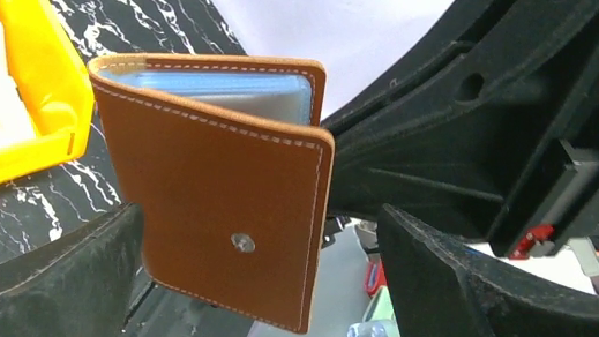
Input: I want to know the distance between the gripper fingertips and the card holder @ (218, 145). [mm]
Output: 30 millimetres.
